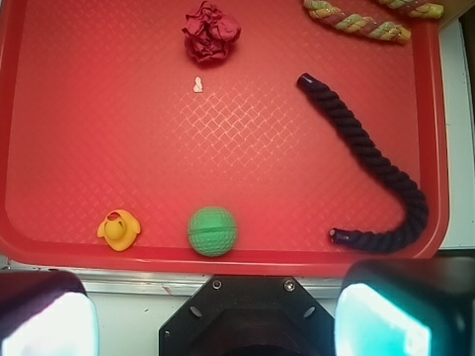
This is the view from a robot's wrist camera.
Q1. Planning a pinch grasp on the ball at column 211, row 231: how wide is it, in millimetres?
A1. Best guess: 39 millimetres.

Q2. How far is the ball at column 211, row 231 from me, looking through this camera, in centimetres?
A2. About 26.1 centimetres.

